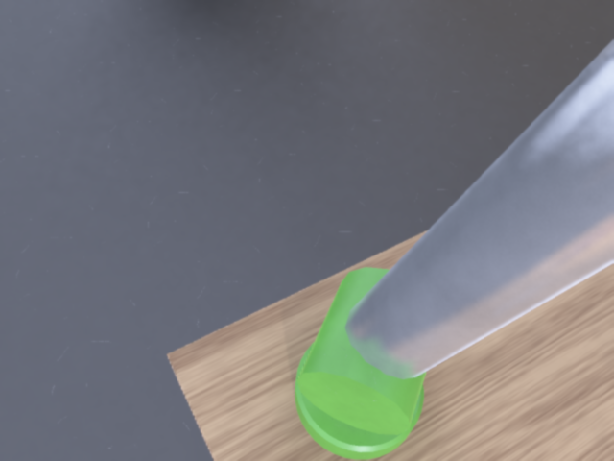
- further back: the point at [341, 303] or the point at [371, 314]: the point at [341, 303]
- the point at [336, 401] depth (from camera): 43.9 cm
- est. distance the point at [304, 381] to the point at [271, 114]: 170.6 cm
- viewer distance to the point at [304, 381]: 43.4 cm
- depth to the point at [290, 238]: 168.6 cm
